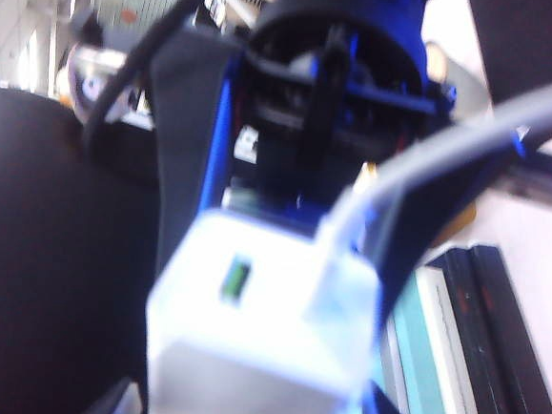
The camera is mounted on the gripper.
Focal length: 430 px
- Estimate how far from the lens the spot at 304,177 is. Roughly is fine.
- about 19 cm
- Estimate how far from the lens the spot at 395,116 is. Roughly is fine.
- about 15 cm
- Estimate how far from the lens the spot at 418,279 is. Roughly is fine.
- about 42 cm
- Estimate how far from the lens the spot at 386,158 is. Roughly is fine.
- about 15 cm
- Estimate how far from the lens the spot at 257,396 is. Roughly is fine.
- about 9 cm
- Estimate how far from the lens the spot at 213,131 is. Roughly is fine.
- about 12 cm
